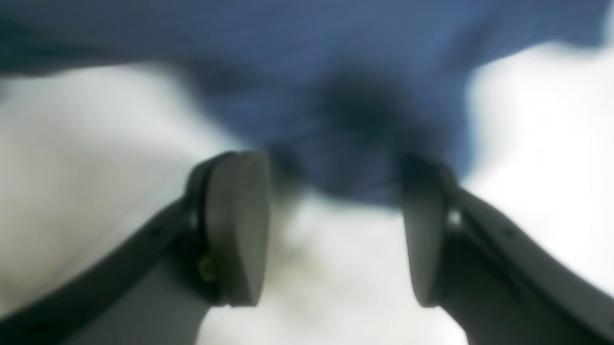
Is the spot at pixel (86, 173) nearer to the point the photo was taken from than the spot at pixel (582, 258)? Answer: no
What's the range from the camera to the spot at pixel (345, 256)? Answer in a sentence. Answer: The range from the camera to the spot at pixel (345, 256) is 188 mm.
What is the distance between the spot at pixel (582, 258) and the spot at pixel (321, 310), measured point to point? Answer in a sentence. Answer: From the spot at pixel (582, 258) to the spot at pixel (321, 310) it is 137 mm.
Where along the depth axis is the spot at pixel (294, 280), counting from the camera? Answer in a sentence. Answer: The spot at pixel (294, 280) is at a depth of 188 mm.
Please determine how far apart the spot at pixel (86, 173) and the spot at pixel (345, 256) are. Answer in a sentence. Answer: Measured point to point, the spot at pixel (86, 173) and the spot at pixel (345, 256) are 152 mm apart.
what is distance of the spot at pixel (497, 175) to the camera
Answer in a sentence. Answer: The depth at the spot at pixel (497, 175) is 190 mm.
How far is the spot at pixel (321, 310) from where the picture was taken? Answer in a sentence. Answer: The spot at pixel (321, 310) sits 182 mm from the camera.
